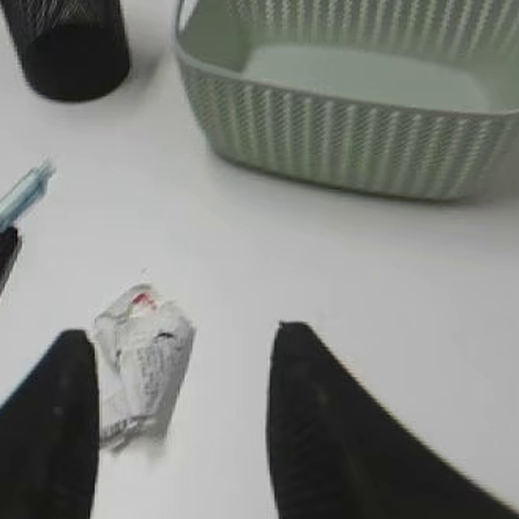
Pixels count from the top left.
**Sideways move to line up with the basket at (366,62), please.**
Right by 13 centimeters.

